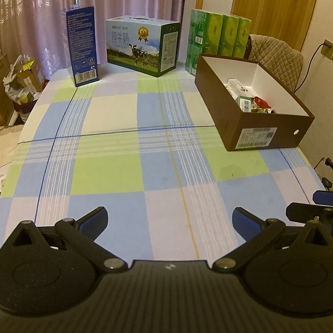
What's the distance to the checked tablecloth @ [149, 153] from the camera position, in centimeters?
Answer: It's 42.0 cm away.
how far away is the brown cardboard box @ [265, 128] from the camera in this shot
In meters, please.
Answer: Approximately 0.390 m.
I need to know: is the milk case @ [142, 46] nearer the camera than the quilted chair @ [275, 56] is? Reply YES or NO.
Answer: YES
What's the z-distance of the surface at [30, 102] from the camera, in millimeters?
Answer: That's 895 mm.
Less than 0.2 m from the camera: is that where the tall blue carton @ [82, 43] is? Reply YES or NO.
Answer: NO
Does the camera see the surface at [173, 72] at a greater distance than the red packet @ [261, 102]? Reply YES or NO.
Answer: YES
